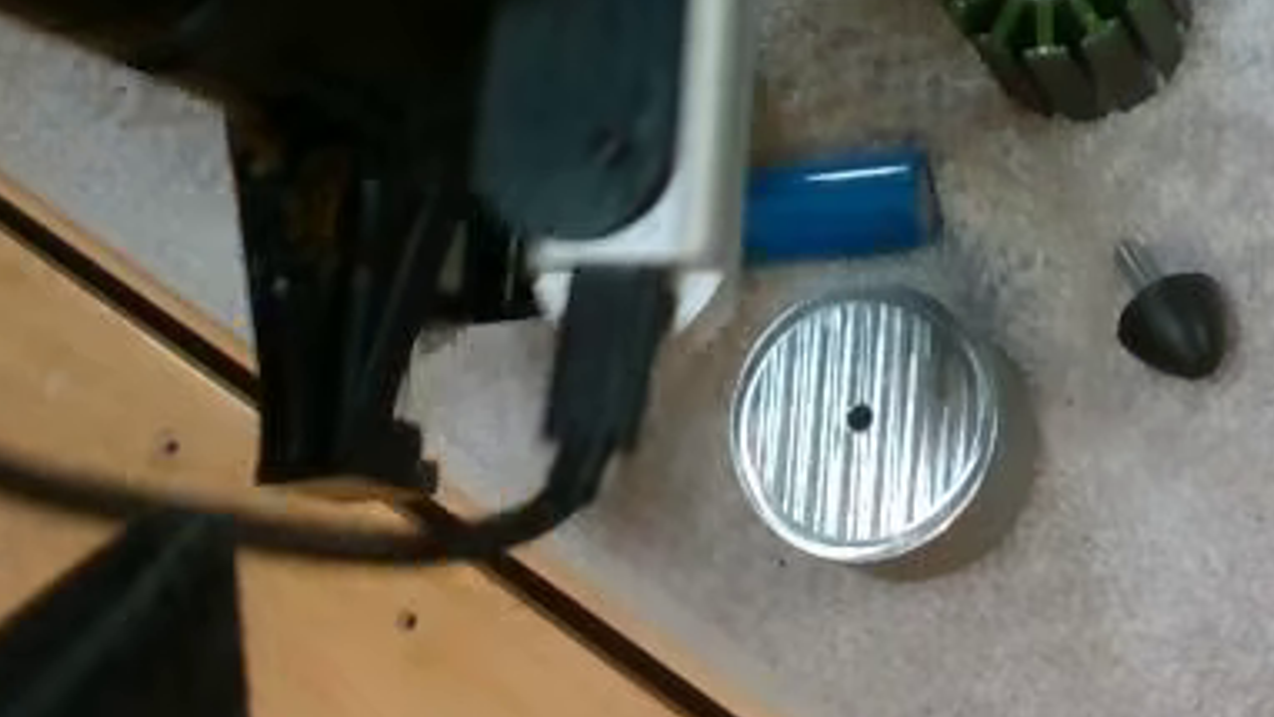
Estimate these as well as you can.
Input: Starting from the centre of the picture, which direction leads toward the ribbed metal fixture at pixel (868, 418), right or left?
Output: right
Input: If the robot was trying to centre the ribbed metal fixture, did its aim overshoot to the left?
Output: yes
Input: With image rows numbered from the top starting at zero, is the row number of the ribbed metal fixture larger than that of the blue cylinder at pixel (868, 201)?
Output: yes
